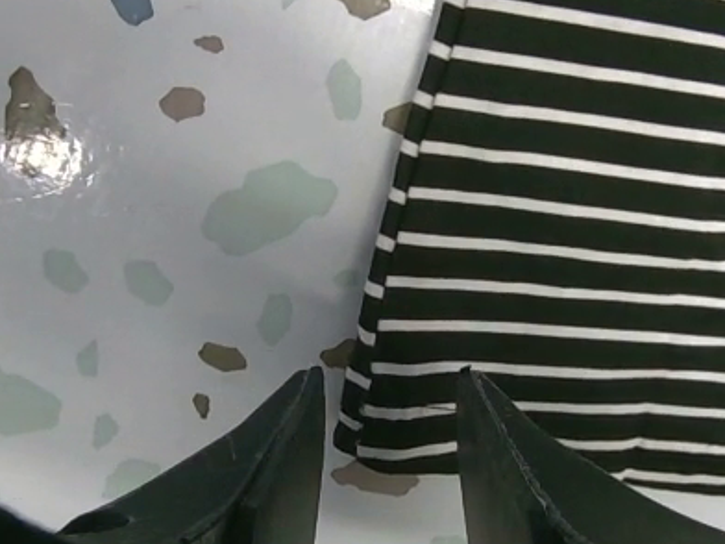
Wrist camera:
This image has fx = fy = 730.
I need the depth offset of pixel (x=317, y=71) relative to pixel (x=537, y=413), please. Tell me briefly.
-28 mm, approximately.
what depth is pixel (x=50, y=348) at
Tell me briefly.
It's roughly 154 mm from the lens.
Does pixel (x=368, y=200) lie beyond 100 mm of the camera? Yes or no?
yes
